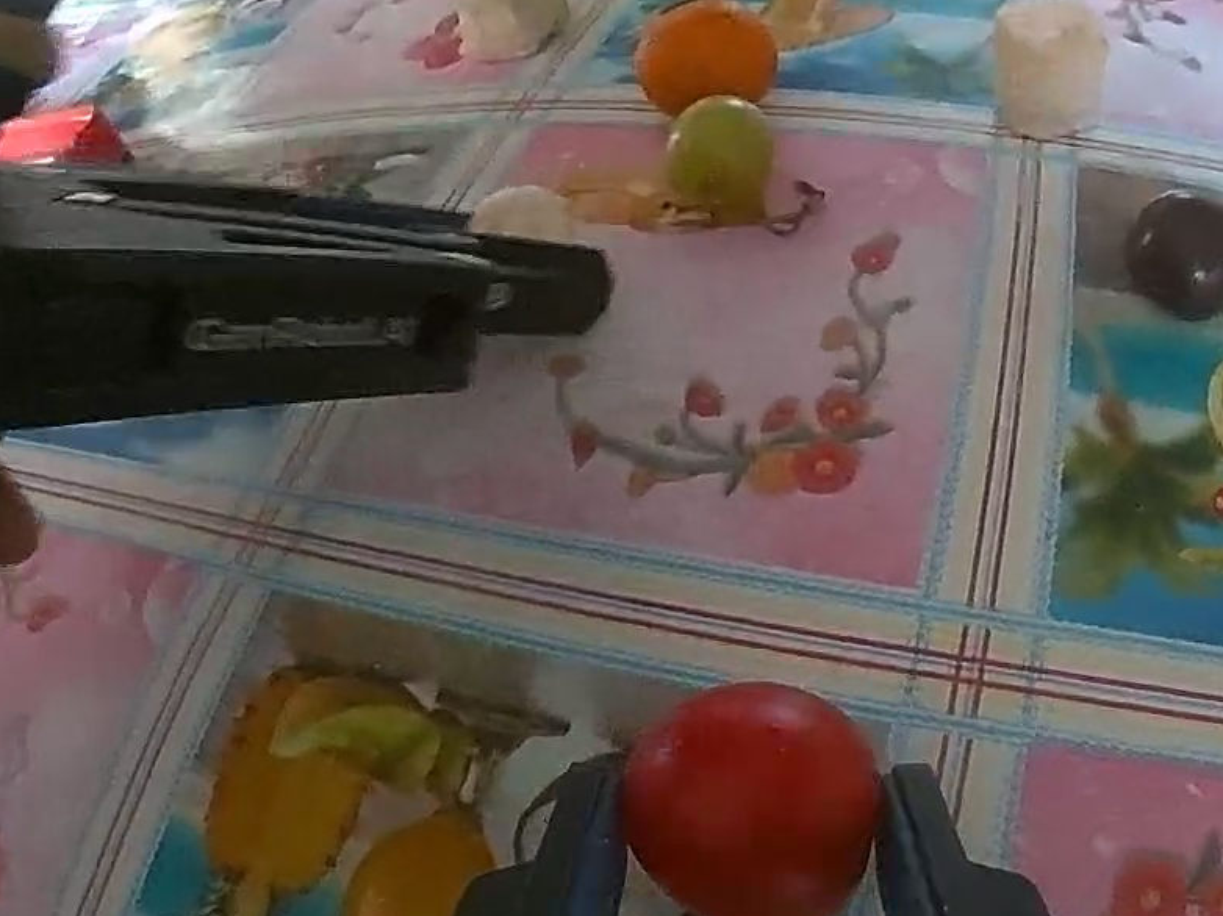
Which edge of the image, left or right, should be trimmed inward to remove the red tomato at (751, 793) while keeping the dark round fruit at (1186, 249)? left
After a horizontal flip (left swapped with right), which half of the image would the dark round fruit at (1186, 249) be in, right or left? left
